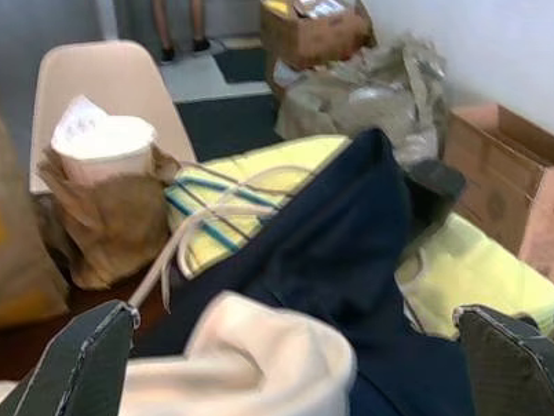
**Question:** Depth order question: does the brown paper bag at x=102, y=199 come after the point at x=363, y=226 going away from the camera? Reply YES or NO.
**Answer:** YES

**Question:** Is the distance from the camera to the point at x=447, y=216 smaller than the distance from the camera to the point at x=108, y=407? Reply YES or NO.
**Answer:** NO

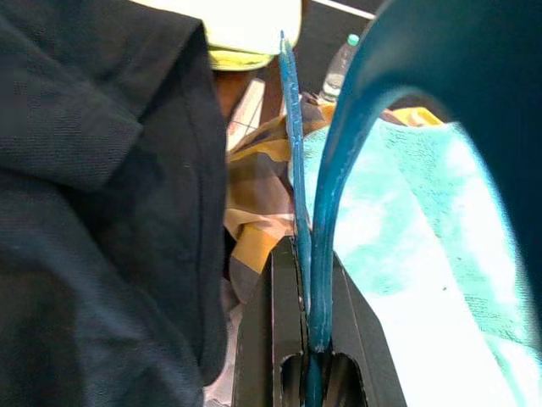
**Question:** Depth order question: does the point at x=257, y=326 come after the point at x=433, y=194 going away from the camera? Reply YES or NO.
**Answer:** NO

**Question:** Is the distance from the camera to the point at x=163, y=150 smaller than the distance from the camera to the point at x=20, y=157? Reply YES or NO.
**Answer:** NO

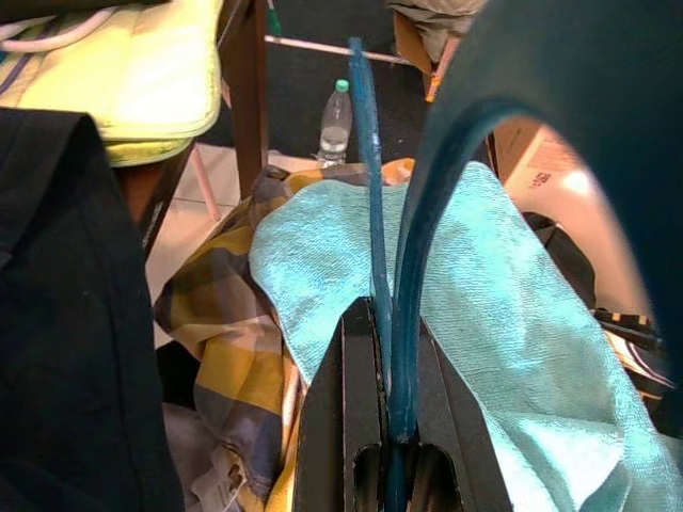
**Question:** Depth order question: does the point at x=147, y=368 come after the point at x=340, y=232 going away from the camera? Reply YES or NO.
**Answer:** NO

**Question:** Is the distance from the camera to the point at x=172, y=86 smaller than the distance from the camera to the yellow plaid garment at x=228, y=310? Reply YES or NO.
**Answer:** YES

